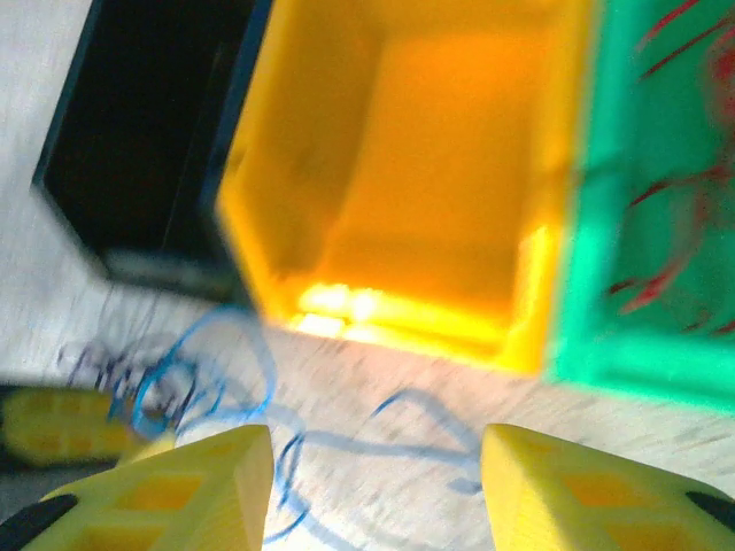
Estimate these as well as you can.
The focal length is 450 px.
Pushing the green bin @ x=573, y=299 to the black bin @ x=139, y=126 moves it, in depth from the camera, farther
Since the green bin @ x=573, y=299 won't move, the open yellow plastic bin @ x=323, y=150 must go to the right in the image to meet it.
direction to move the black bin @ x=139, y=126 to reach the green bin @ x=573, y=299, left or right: right
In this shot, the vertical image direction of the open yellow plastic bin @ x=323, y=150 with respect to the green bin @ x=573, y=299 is up.
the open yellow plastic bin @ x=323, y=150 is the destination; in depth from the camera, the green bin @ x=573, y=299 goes farther
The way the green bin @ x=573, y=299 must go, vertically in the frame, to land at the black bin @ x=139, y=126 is up.
